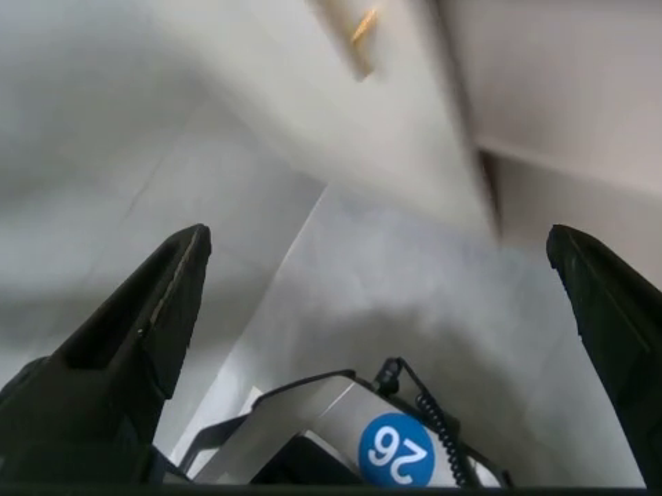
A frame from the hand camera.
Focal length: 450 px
Question: Depth of the point at [15, 40] from the viewer?
(1) 1.15 m (2) 0.76 m (3) 0.50 m
Answer: 3

Question: How far from the point at [497, 405] is the point at [15, 40]?
(1) 0.83 m (2) 0.44 m (3) 1.56 m
Answer: 1

Question: What's the length of the vector from the point at [225, 385] to the point at [166, 87]?
(1) 0.95 m (2) 0.62 m
Answer: 2

